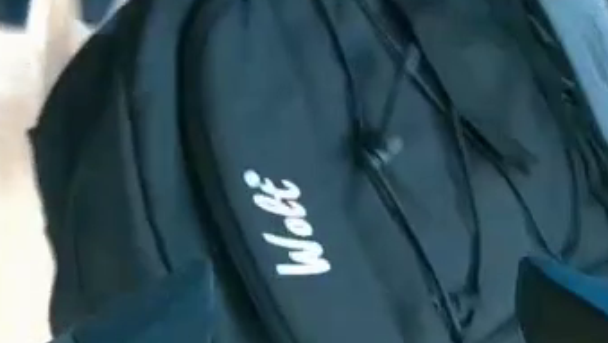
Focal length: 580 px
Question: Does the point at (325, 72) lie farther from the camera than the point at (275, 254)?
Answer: Yep

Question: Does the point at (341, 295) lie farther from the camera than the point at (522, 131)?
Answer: Nope

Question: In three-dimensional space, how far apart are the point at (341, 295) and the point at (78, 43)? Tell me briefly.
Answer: Just about 0.245 metres.

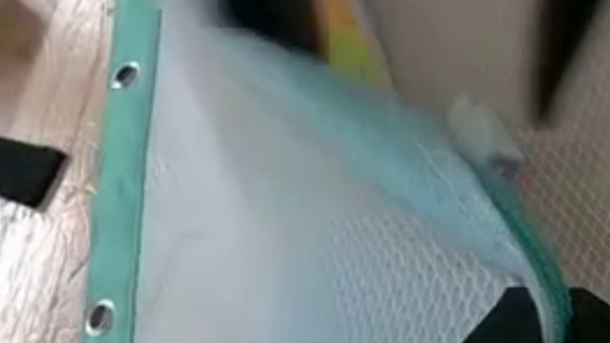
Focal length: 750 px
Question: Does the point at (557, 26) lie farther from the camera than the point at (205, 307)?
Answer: Nope

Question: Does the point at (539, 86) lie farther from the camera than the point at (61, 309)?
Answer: Nope

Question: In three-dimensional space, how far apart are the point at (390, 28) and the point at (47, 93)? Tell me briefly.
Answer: Just about 0.180 metres.

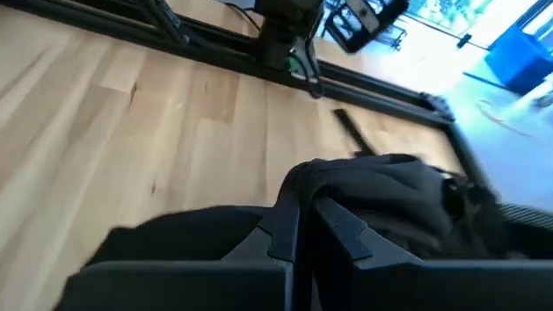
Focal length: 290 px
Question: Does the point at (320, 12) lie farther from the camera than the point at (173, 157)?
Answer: Yep

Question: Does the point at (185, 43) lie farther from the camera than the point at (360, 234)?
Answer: Yep

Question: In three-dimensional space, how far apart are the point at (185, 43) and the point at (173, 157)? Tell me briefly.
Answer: Just about 0.186 metres.

